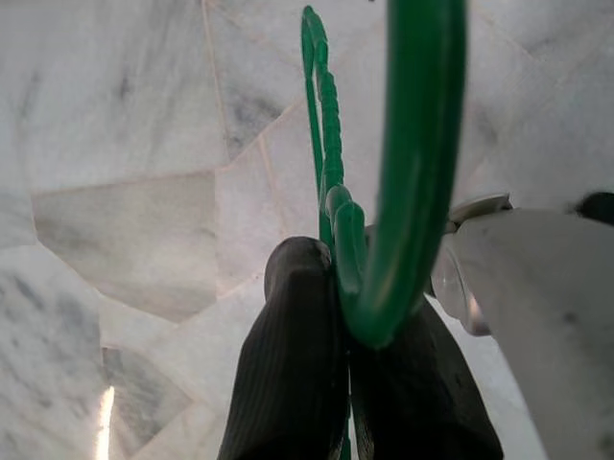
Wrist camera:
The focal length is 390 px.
How far does the camera sit from the spot at <153, 111>?
Answer:
about 62.6 centimeters
If you measured from the camera, would the spot at <184, 211> or the spot at <38, 340> be closer?
Answer:
the spot at <184, 211>
Give the depth of the spot at <449, 356> relative to the camera.
Answer:
about 6.3 centimeters
